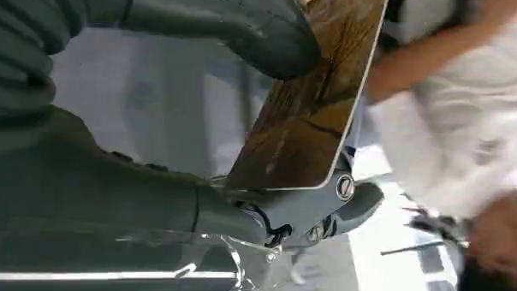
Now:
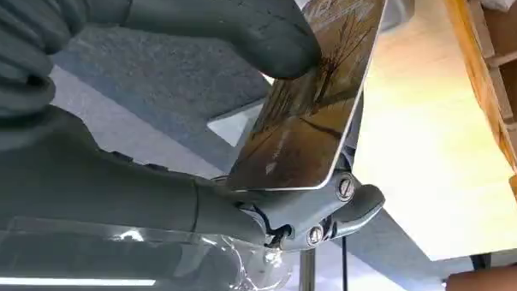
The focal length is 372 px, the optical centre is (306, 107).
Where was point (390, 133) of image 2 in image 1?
out of view
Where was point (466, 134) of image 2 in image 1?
out of view
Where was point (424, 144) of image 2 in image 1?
out of view
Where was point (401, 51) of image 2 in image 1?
out of view
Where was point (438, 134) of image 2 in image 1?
out of view
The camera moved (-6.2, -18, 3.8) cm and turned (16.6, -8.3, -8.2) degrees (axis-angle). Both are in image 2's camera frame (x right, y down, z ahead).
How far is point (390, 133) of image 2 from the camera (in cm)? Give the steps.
Same point in image 1: out of view, so can't triangulate
Depth ~ 31.3 cm
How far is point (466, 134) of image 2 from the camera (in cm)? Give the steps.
Same point in image 1: out of view, so can't triangulate
Depth ~ 31.3 cm
